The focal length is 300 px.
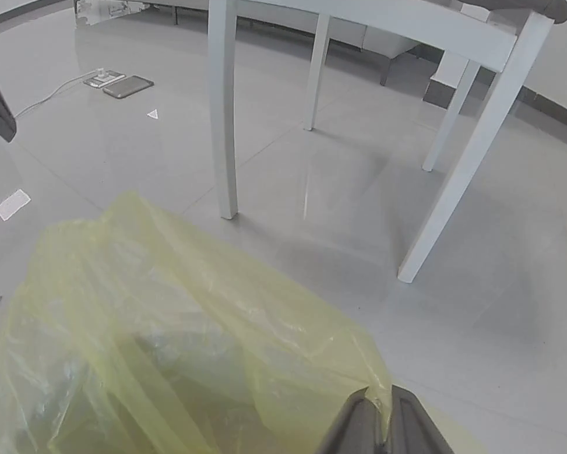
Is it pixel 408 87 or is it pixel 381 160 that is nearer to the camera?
pixel 381 160

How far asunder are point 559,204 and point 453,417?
76.9cm

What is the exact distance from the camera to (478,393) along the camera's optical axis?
331 millimetres

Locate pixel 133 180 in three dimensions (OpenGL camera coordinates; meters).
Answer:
(-0.319, 0.096, -0.637)

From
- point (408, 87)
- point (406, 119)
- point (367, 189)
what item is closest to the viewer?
point (367, 189)

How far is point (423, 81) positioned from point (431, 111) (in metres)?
0.363

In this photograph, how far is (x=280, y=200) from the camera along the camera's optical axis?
60.7 centimetres

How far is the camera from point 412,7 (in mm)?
231

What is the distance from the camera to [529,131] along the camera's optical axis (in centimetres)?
101.0

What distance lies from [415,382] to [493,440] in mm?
140

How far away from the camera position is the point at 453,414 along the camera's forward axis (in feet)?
1.039

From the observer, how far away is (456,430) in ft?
0.982

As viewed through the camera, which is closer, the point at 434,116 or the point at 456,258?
the point at 456,258

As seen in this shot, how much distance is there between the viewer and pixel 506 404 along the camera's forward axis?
0.313 meters

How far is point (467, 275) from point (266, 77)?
3.123 feet

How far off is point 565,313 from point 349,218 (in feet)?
1.596

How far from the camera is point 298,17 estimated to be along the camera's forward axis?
1.085m

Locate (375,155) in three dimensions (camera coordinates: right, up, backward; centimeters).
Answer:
(22.9, 18.5, -74.1)

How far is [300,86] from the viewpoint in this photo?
1.020 meters

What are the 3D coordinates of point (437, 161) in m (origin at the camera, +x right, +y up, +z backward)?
(0.415, 0.188, -0.747)

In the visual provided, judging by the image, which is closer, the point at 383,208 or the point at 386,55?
the point at 383,208

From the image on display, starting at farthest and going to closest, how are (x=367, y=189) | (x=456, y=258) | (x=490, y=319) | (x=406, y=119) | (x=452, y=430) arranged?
1. (x=406, y=119)
2. (x=367, y=189)
3. (x=456, y=258)
4. (x=490, y=319)
5. (x=452, y=430)

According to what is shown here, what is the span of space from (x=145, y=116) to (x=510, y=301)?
996mm
